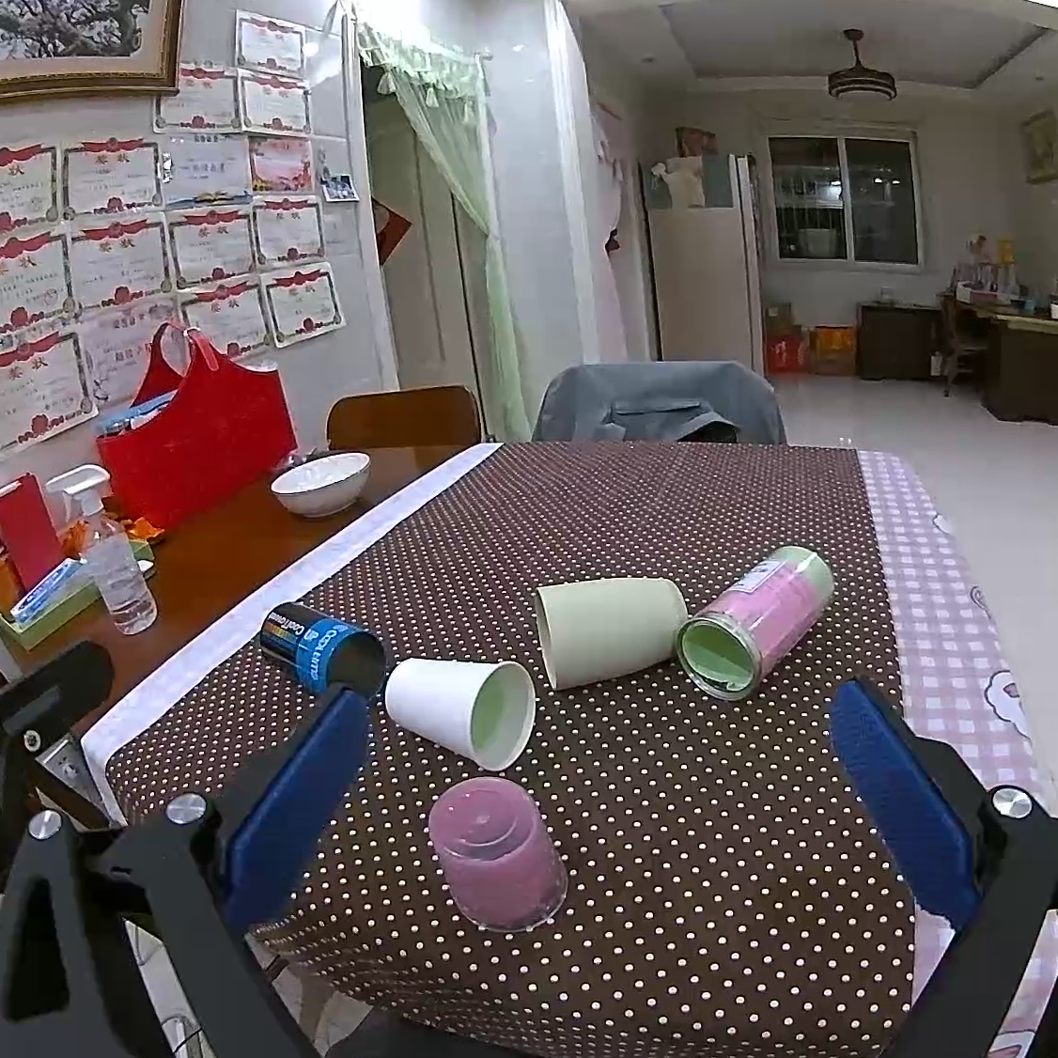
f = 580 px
(1) What depth would a depth sensor at the camera report for the blue-and-black can located at <324, 647>, in millimeters? Roughly is fine.
Solution: Somewhere near 399 mm.
(2) Can you tell whether the pink-and-green can located at <752, 624> is broader than 30 mm? Yes or no?
Solution: Yes.
(3) What's the depth to the white paper cup located at <465, 708>, in millimeters? Roughly is fine.
Solution: About 324 mm from the camera.
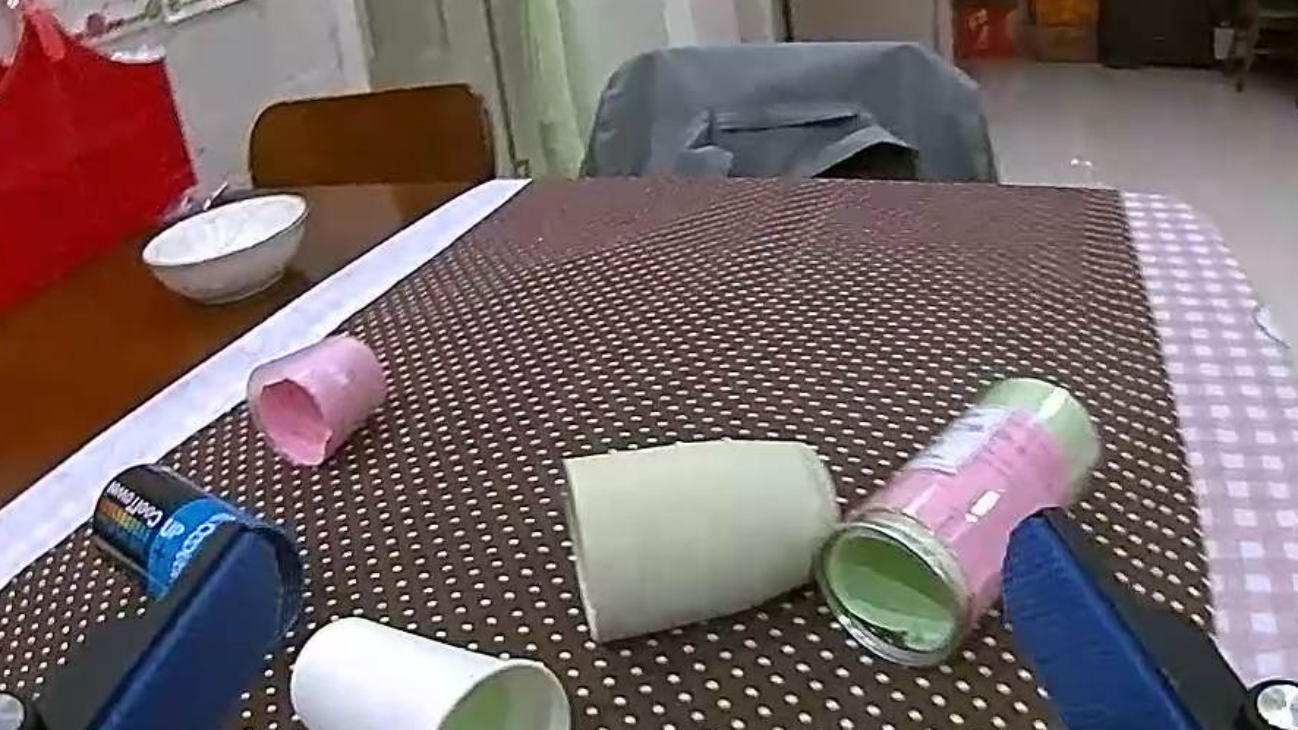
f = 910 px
(4) What depth would a depth sensor at the camera report for the small pink cup located at <315, 397>, in millimeters? Roughly is fine.
Solution: Somewhere near 491 mm.
(5) Can you tell whether the pale green cup located at <696, 537> is broader than 150 mm? Yes or no?
Solution: No.
(6) What's the depth to the pale green cup located at <696, 537>, in millimeters? Roughly is fine.
Solution: About 336 mm from the camera.
